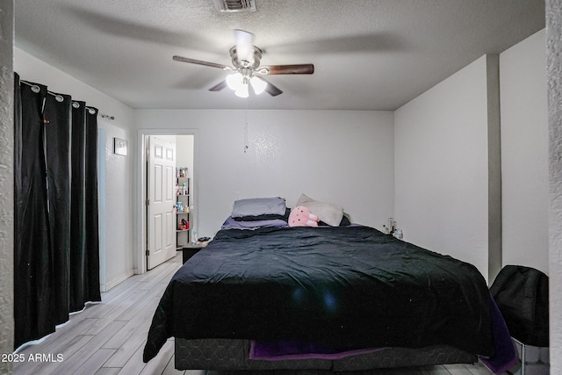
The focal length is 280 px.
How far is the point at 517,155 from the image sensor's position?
214 centimetres

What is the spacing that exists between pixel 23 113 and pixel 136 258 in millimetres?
2366

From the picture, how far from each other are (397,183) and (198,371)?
3360 millimetres

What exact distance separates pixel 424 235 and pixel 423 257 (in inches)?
59.7

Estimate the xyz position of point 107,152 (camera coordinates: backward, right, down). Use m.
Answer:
(-3.29, -2.07, -0.42)

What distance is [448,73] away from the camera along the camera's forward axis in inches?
108

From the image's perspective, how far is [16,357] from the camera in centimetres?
196

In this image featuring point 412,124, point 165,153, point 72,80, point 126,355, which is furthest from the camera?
point 165,153

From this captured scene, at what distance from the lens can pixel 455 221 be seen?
8.96 ft

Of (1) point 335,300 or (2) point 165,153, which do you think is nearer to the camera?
(1) point 335,300

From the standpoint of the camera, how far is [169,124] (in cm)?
392

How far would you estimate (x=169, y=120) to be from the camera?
3924 mm

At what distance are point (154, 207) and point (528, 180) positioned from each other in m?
4.26

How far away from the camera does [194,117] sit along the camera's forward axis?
393 centimetres

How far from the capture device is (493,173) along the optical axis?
7.59 ft

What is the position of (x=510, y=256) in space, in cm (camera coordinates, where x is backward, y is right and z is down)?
(-222, 185, 56)

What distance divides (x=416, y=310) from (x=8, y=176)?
181cm

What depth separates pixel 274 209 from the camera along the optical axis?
3.54m

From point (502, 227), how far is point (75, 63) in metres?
3.98

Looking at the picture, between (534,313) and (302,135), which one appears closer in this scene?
(534,313)

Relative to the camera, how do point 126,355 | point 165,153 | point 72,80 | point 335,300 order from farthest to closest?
1. point 165,153
2. point 72,80
3. point 126,355
4. point 335,300

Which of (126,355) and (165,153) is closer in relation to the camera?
(126,355)

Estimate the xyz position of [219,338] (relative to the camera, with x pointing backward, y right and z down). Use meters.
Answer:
(-1.57, -0.35, 0.86)
